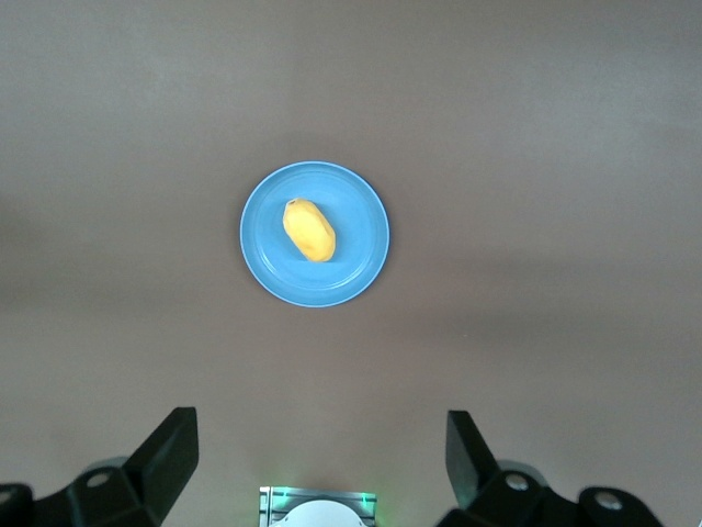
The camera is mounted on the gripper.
I'm wondering how far the potato at pixel 309,231 is from the plate at pixel 358,210.
7.8 cm
Pixel 430,463 — depth?
66.0 cm
Does the potato at pixel 309,231 fall at a range of less than 100 cm from the camera? Yes or no?
yes
Compare pixel 123,439 with the plate at pixel 358,210: which one is closer to the camera?
the plate at pixel 358,210
distance from camera to pixel 197,49?
52.6 cm
How far off is pixel 516,34 from whoever took this picture?
52.2 cm
